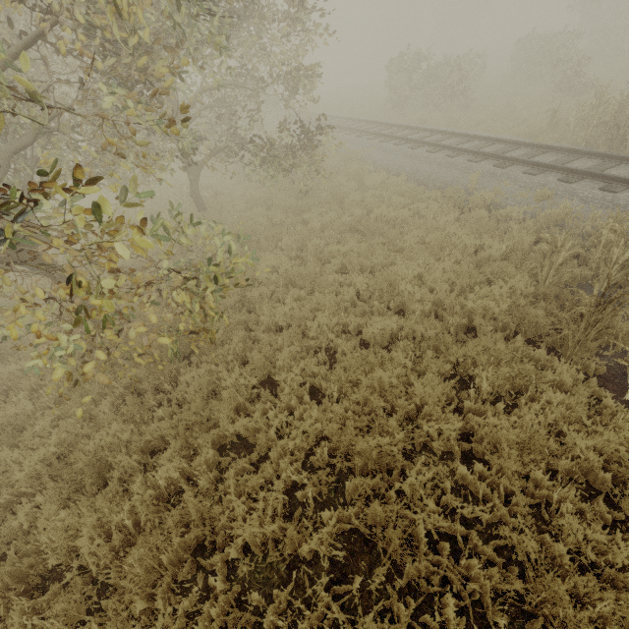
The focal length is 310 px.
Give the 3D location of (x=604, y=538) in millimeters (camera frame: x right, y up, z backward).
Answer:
(2828, -2177, -3062)

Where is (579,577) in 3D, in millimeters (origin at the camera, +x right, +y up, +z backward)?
(2425, -2407, -2879)

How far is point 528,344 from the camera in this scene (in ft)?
17.7

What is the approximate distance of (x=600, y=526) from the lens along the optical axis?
123 inches

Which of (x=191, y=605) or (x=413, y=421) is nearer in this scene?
(x=191, y=605)

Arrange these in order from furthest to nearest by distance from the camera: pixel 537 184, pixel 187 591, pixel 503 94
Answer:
pixel 503 94
pixel 537 184
pixel 187 591

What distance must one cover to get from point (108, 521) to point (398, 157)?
14.0 metres

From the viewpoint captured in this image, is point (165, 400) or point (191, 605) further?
point (165, 400)

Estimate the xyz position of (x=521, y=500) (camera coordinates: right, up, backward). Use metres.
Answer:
(2.29, -2.06, -3.49)

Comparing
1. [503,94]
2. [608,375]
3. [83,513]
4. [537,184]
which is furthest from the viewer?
[503,94]

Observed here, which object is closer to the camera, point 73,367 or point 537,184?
point 73,367

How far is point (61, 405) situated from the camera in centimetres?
557

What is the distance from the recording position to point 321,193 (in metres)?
11.3

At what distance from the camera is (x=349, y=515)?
364 cm

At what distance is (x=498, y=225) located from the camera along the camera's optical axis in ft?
25.0

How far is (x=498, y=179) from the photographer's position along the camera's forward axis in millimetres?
9523

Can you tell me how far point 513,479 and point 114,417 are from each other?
5.35m

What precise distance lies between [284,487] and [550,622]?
2.91 meters

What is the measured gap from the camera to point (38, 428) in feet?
17.1

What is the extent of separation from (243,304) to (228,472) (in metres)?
3.98

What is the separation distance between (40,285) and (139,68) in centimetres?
663

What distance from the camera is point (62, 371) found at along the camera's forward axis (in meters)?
3.41
